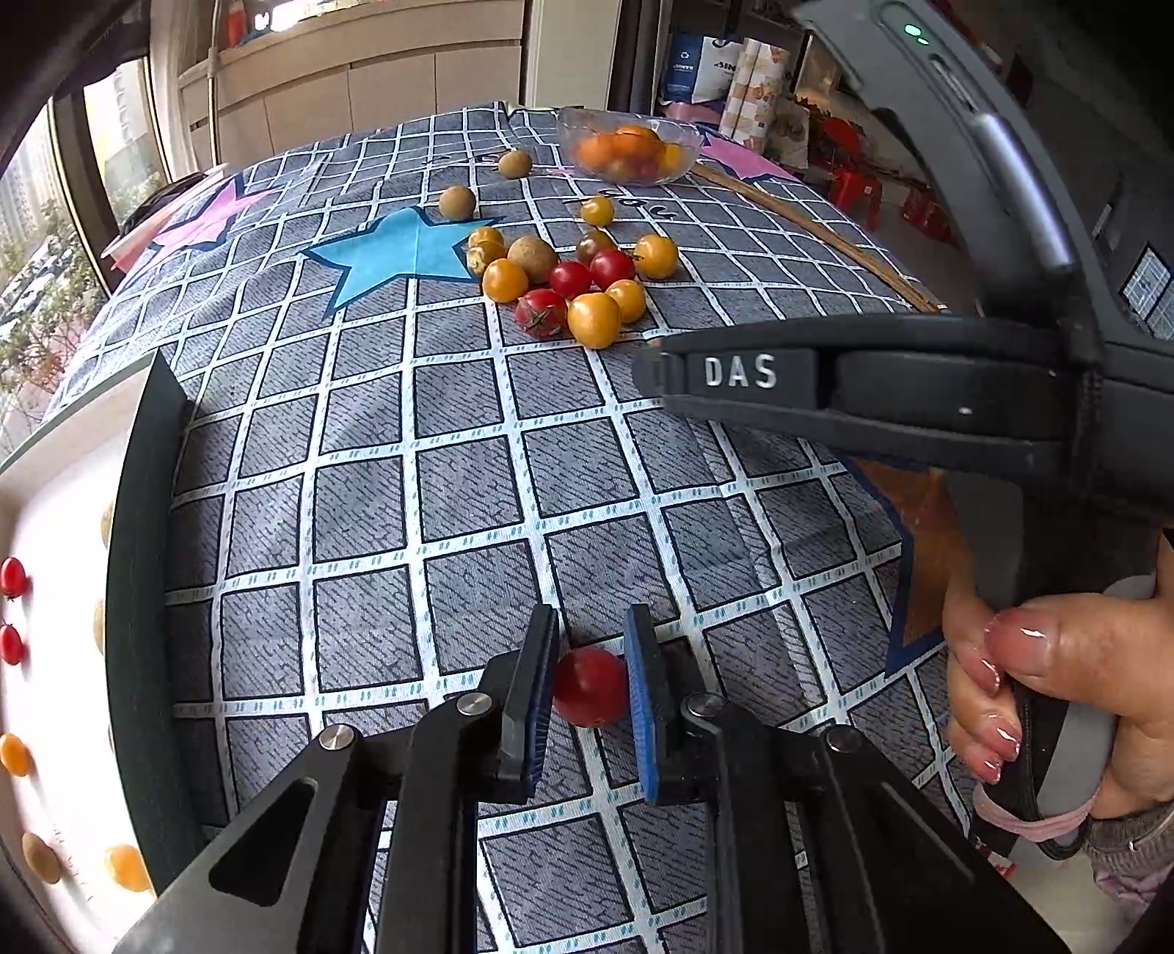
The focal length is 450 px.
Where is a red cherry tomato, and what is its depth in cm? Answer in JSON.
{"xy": [588, 677], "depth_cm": 10.3}
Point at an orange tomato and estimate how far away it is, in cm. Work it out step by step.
Location: (593, 316)
Edge pixels: (567, 321), (620, 321)
Size in the image = 620 − 567 = 53 px
True size ≈ 2.2 cm
Distance from the camera = focal length × true size ÷ size in the image = 450 × 2.2 ÷ 53 = 18.7 cm
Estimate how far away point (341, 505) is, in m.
0.139
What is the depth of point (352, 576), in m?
0.128
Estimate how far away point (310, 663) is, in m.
0.112
